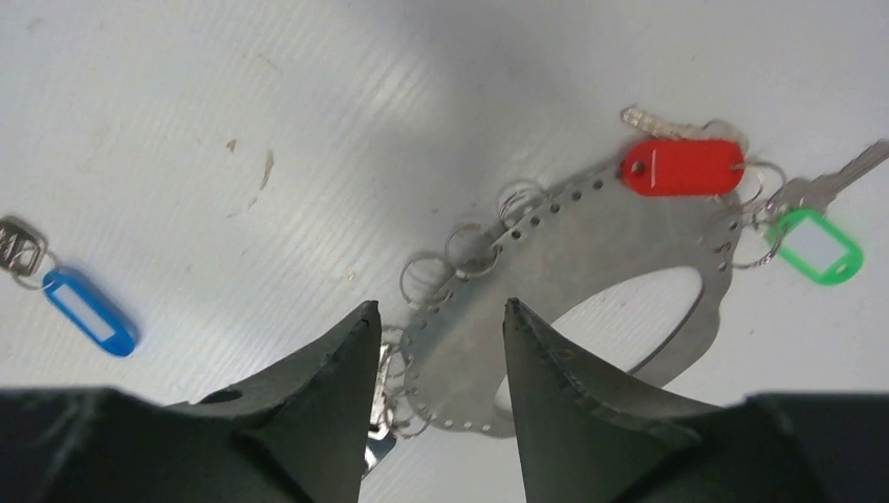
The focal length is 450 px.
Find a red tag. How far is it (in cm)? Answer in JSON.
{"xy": [671, 167], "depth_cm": 17.8}
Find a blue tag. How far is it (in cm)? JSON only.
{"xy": [90, 311], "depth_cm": 20.6}
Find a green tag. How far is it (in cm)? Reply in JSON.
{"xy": [819, 250], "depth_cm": 20.0}
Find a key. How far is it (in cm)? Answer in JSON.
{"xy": [806, 193], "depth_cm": 19.1}
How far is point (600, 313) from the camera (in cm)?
21.1
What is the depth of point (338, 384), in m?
0.09
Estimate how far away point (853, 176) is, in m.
0.19
